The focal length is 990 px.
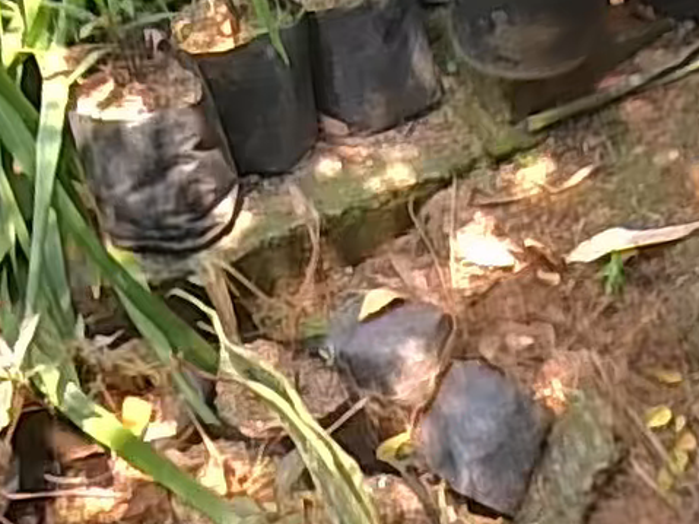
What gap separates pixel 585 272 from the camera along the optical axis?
88.0 cm

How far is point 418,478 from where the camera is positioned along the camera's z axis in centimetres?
78.0

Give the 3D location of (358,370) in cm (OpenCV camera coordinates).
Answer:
(0.7, 9.1, 83.4)

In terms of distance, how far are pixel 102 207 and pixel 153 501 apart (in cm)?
25.1

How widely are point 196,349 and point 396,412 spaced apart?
0.585ft

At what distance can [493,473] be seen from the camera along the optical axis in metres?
0.79

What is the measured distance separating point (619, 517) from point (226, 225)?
0.41 m

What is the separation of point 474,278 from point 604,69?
24.1 centimetres

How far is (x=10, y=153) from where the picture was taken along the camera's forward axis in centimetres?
80.0

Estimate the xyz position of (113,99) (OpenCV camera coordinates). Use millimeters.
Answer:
(-200, -137, 832)

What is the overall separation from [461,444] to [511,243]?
8.83 inches

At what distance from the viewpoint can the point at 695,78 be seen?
95.5 cm

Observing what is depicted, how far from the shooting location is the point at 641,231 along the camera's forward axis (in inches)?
34.26

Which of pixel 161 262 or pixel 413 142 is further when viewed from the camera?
pixel 413 142

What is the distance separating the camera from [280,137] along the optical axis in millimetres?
921

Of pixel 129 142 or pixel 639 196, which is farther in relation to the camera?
pixel 639 196

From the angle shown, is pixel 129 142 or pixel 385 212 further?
pixel 385 212

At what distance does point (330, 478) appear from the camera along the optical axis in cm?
37.8

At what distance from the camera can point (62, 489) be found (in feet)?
2.66

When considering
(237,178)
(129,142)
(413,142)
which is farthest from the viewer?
(413,142)

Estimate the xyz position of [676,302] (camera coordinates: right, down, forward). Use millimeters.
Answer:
(273, 34, 846)

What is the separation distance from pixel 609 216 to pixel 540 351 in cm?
14.1

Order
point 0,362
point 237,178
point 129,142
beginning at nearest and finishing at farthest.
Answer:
point 0,362 → point 129,142 → point 237,178
